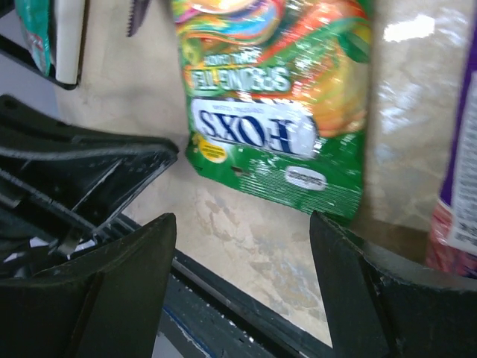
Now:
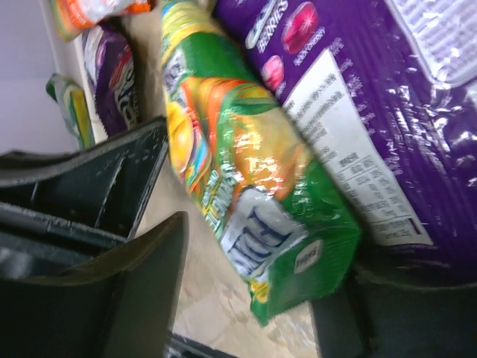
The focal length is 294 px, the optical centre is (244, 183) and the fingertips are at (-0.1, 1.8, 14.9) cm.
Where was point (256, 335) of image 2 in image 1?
[232, 256]
